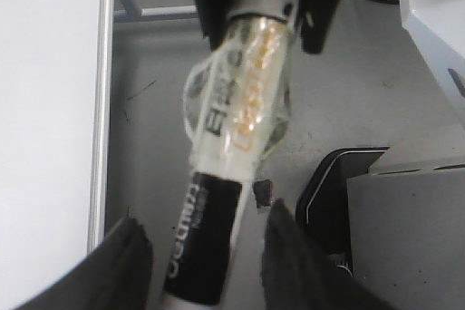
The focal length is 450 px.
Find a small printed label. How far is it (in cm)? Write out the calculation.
Position in the image: (200, 255)
Edges: (190, 301), (216, 178)
Apparent size = √((216 − 190)² + (301 − 178)²) = 126 px
Real size ≈ 3.1 cm
Depth = focal length × real size ÷ apparent size = 450 × 3.1 ÷ 126 = 11.1 cm
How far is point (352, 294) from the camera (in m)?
0.083
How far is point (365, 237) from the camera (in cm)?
76.2
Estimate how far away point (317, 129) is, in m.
1.031
